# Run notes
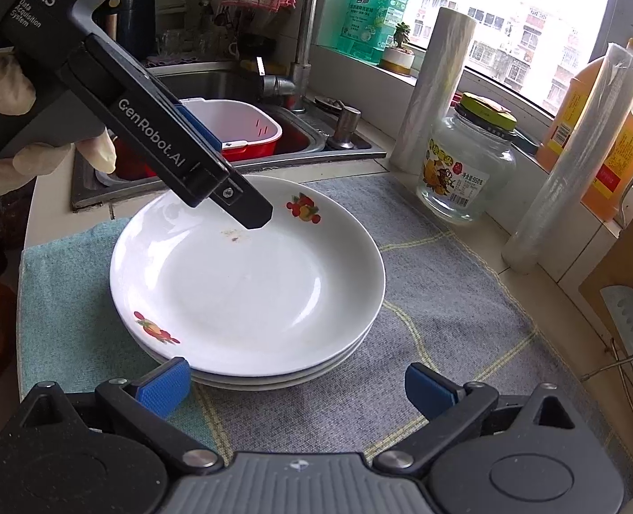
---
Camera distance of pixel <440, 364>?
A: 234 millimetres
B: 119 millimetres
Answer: A
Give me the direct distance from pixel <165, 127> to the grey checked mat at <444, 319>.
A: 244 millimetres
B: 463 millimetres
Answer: A
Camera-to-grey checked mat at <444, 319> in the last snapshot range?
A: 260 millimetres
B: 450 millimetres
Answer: A
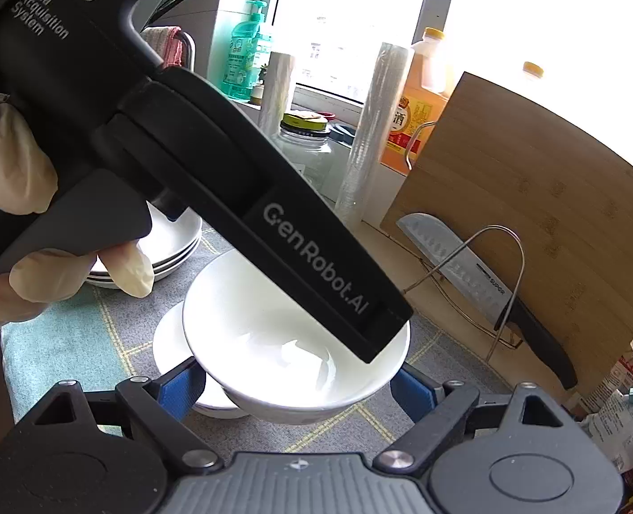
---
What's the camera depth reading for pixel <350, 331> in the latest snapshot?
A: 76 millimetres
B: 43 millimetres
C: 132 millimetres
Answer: A
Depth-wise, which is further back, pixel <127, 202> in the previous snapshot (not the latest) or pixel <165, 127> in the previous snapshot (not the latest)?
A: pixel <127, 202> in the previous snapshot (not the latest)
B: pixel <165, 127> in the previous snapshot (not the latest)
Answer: A
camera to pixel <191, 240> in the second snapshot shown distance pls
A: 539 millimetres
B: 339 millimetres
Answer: B
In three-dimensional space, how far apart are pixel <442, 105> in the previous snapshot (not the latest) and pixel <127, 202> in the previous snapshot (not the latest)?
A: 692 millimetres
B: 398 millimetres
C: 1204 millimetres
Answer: B
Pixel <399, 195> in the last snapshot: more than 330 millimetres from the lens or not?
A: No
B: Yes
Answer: B
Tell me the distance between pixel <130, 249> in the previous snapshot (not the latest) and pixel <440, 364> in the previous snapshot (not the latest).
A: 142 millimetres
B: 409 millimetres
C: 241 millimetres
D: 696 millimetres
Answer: C
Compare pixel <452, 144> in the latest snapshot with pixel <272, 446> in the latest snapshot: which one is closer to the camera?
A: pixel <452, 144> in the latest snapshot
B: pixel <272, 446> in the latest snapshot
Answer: B
